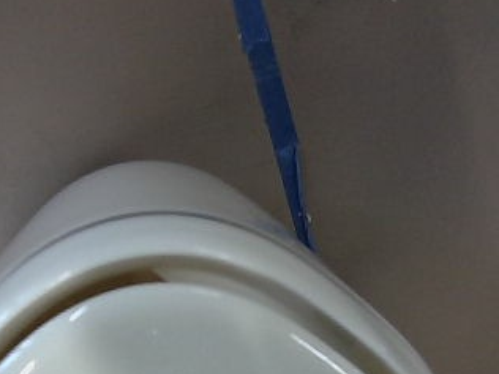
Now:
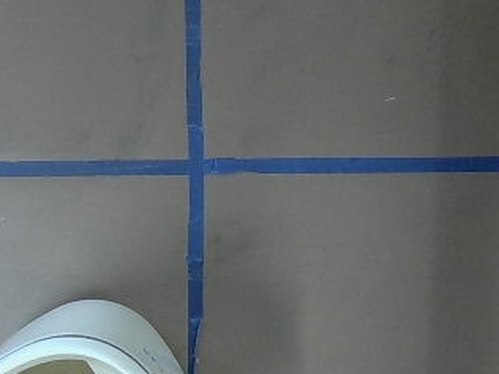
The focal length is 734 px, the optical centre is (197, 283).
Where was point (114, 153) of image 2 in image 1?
out of view
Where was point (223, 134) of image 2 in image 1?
out of view
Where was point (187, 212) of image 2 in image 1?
out of view
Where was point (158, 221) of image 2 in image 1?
out of view
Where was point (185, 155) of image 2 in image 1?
out of view
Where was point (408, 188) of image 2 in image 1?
out of view
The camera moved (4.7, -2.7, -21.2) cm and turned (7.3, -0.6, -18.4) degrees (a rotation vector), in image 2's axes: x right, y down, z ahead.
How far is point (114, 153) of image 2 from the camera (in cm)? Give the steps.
Same point in image 1: out of view, so can't triangulate
Estimated depth: about 47.5 cm
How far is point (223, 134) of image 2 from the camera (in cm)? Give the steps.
Same point in image 1: out of view, so can't triangulate
Estimated depth: about 47.3 cm
